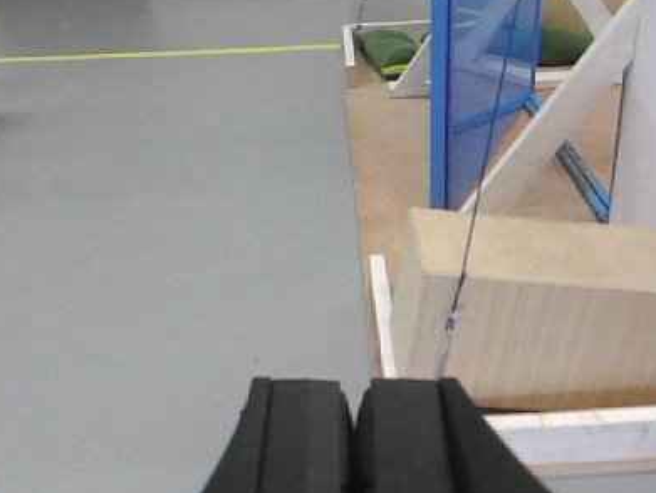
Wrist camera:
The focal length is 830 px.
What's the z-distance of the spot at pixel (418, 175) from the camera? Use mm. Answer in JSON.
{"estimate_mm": 2260}
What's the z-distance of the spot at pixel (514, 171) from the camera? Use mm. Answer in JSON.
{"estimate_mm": 1755}
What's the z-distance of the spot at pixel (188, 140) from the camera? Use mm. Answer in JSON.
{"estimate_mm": 2601}
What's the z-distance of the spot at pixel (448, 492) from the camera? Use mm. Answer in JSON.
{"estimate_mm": 106}
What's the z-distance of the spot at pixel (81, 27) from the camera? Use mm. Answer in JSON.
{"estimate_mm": 3852}
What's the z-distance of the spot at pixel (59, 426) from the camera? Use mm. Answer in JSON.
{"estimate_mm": 1481}
